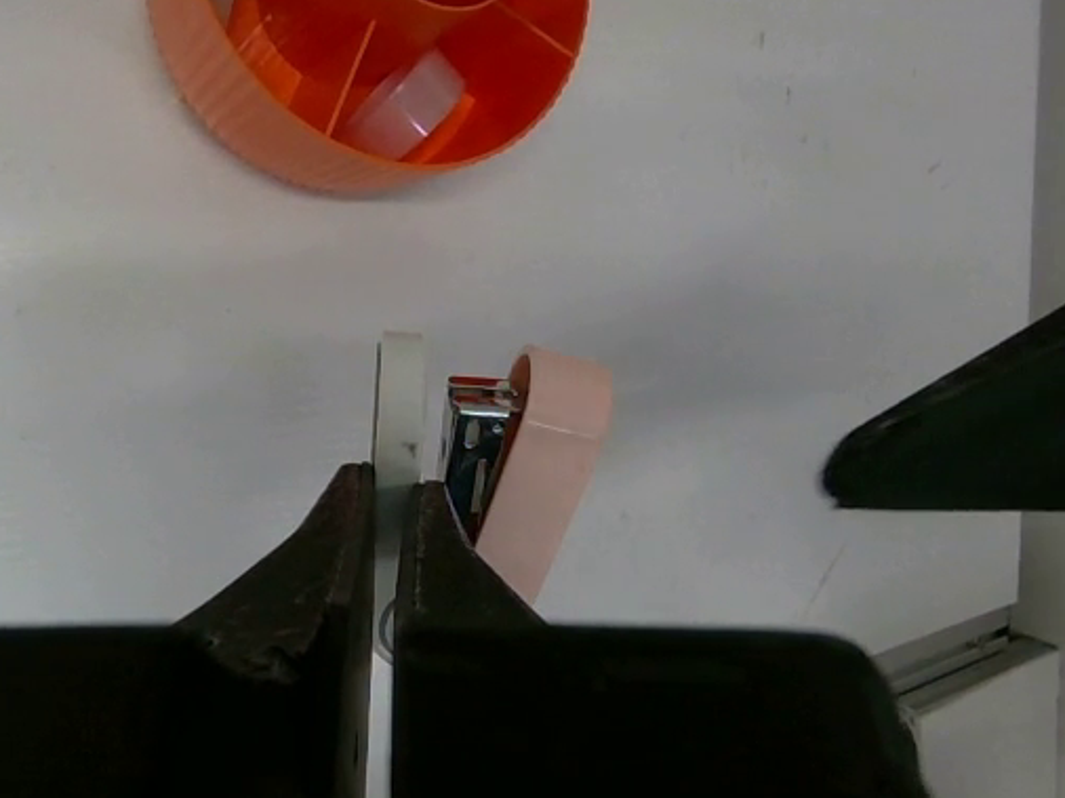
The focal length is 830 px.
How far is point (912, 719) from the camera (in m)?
0.576
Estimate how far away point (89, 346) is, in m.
0.321
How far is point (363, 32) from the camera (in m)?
0.267
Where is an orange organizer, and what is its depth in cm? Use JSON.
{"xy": [327, 26], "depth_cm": 28.0}
